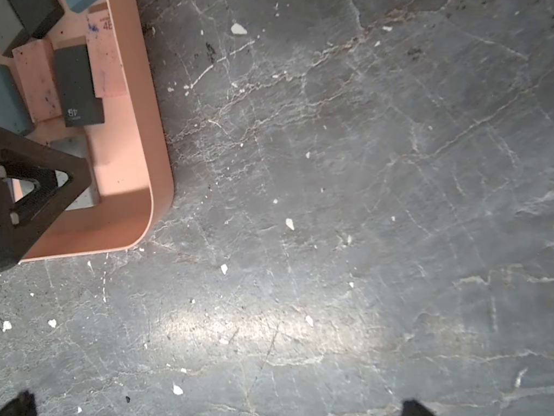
how far is it the surface at (204,211) to the surface at (402,10) -> The surface at (204,211) and the surface at (402,10) sit about 14.6 cm from each other.
Taking depth into account, what's the distance between the surface at (312,79) and the surface at (332,290)? -> The actual distance between the surface at (312,79) and the surface at (332,290) is close to 11.3 cm.
Give the 3D distance separating the surface at (435,247) and the surface at (528,312). -> A string stretched from the surface at (435,247) to the surface at (528,312) would measure 5.5 cm.
What distance is the surface at (435,247) from the camera at? -> The depth of the surface at (435,247) is 20.9 cm.
Checking: how far is the surface at (332,290) from my camera right now? -> From the viewpoint of this photo, the surface at (332,290) is 22.3 cm away.
Determine whether the surface at (426,230) is located at a distance greater than 10 cm from the camera. Answer yes or no. -> Yes
From this vantage point, how far off is the surface at (204,211)? -> In this image, the depth of the surface at (204,211) is roughly 22.8 cm.
